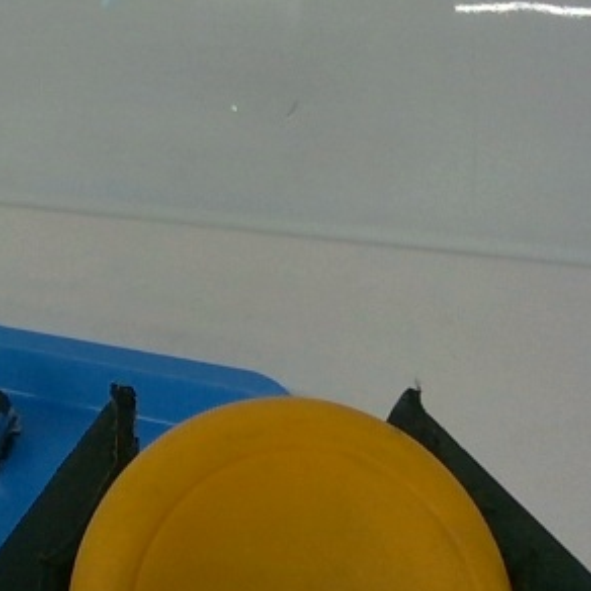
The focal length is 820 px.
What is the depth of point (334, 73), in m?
0.508
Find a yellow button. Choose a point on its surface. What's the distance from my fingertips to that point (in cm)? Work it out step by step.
Where the fingertips would meet: pixel (255, 431), depth ~ 10.1 cm
Yellow button: pixel (284, 557), depth ~ 6.7 cm
Forward = object depth - fingertip depth = 6.7 - 10.1 = -3.4 cm
Right of the fingertips ~ -0.1 cm
Down from the fingertips ~ 0.3 cm
Straight-line distance = sqrt(forward**2 + right**2 + down**2) = sqrt((-3.4)**2 + (-0.1)**2 + 0.3**2) = 3.4 cm
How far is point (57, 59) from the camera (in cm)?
55.1
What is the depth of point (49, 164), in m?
0.583
